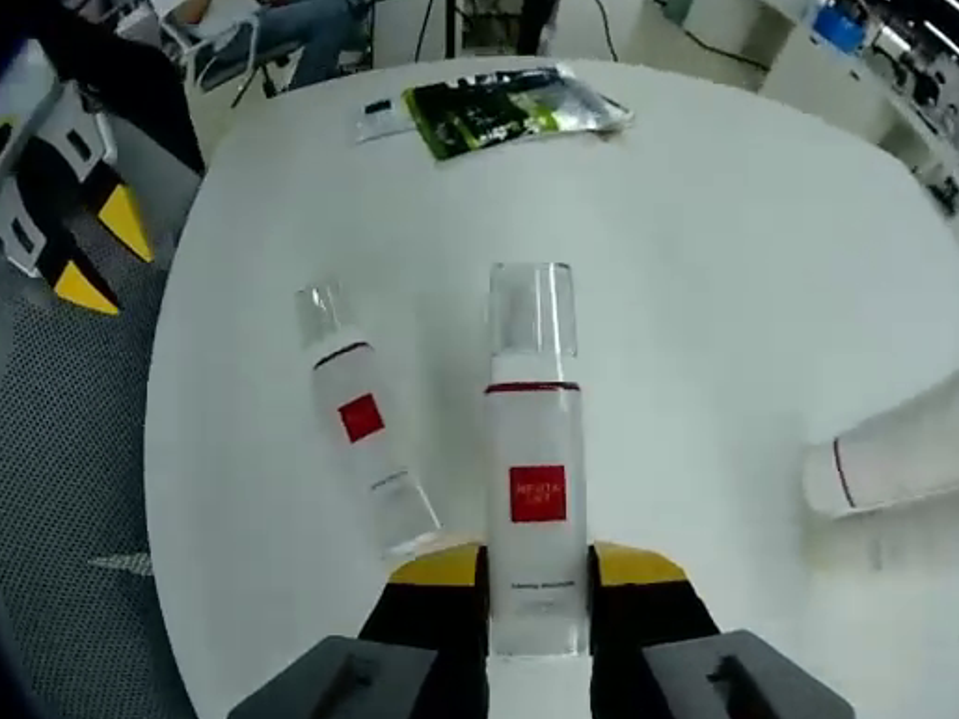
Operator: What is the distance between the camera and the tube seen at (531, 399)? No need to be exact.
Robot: 11 cm
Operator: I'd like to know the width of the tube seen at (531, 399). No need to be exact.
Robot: 3 cm
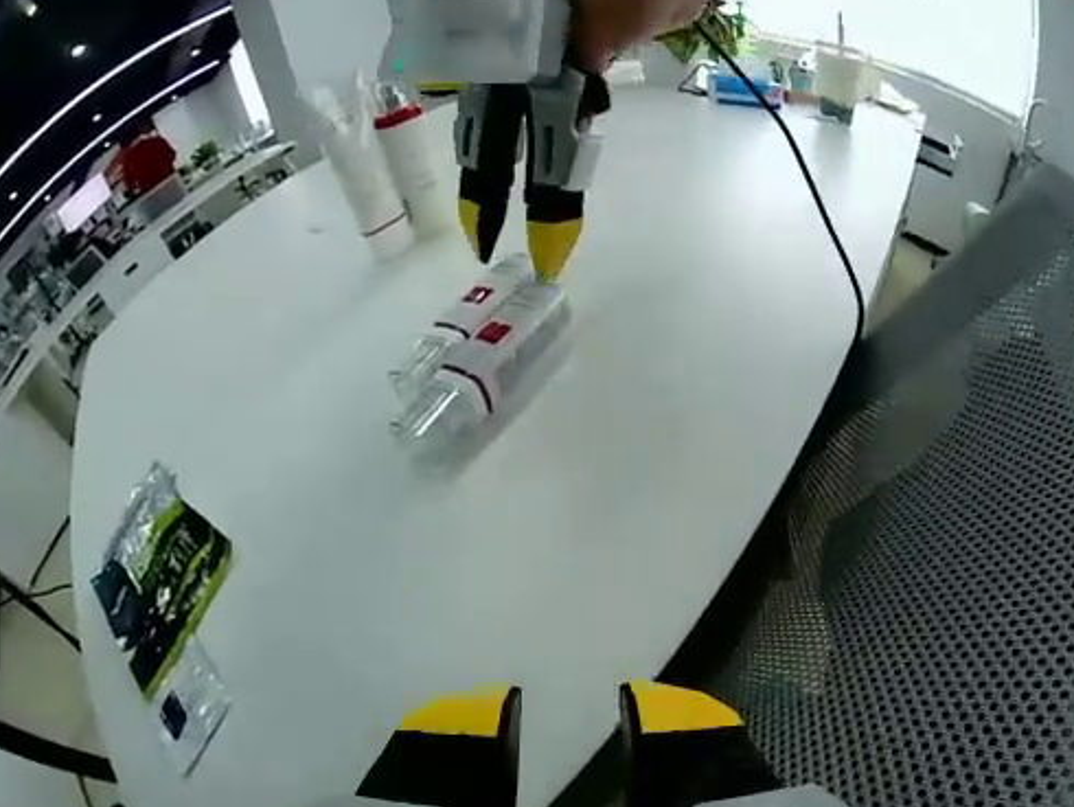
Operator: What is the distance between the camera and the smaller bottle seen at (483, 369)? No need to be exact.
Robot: 22 cm
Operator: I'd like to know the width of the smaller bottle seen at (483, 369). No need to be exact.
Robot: 4 cm
